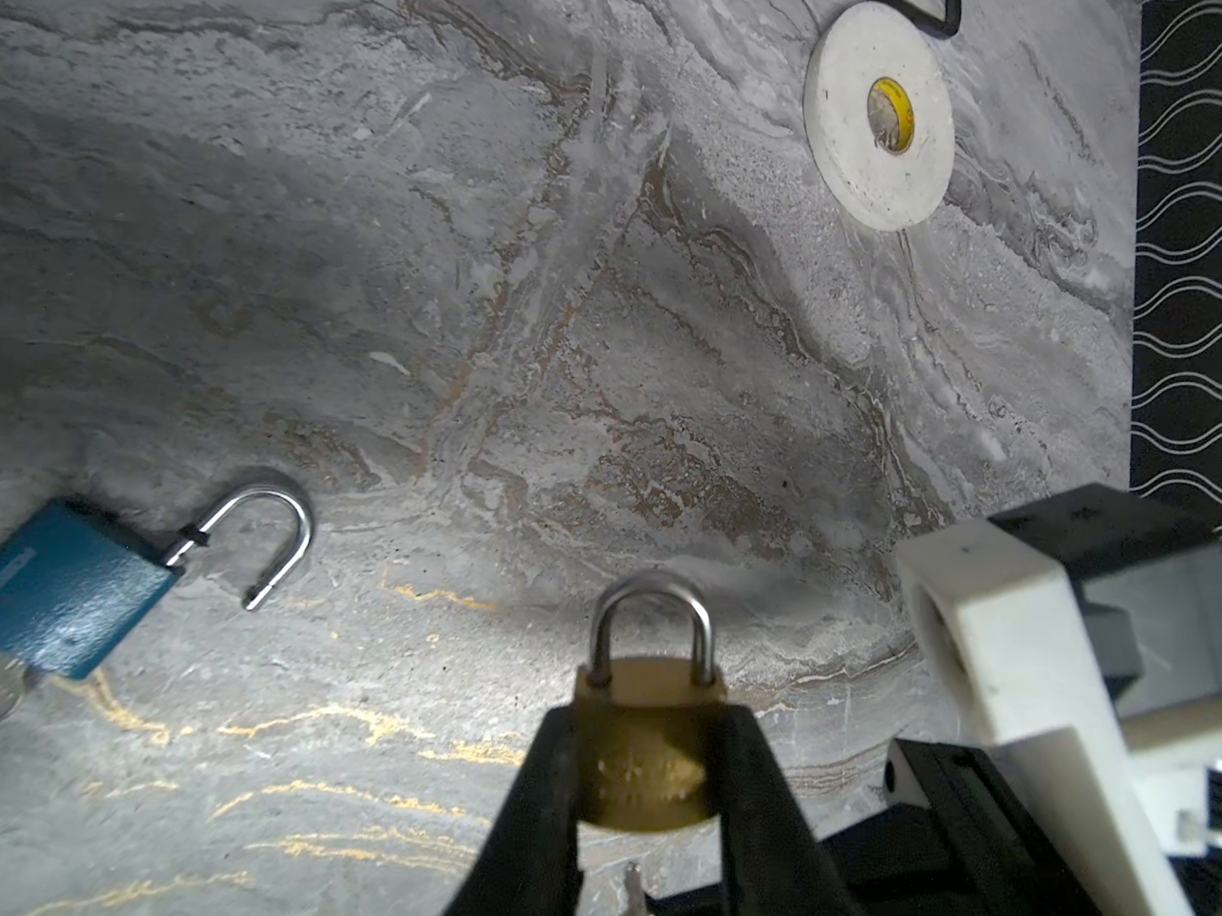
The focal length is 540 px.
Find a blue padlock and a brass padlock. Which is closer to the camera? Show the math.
Blue padlock: at (64, 589), depth ~ 15.1 cm
Brass padlock: at (647, 706), depth ~ 8.2 cm
Compare the depths: 8.2 < 15.1
Closer: brass padlock
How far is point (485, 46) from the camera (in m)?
0.219
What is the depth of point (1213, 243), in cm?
47.4
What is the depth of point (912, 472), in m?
0.338
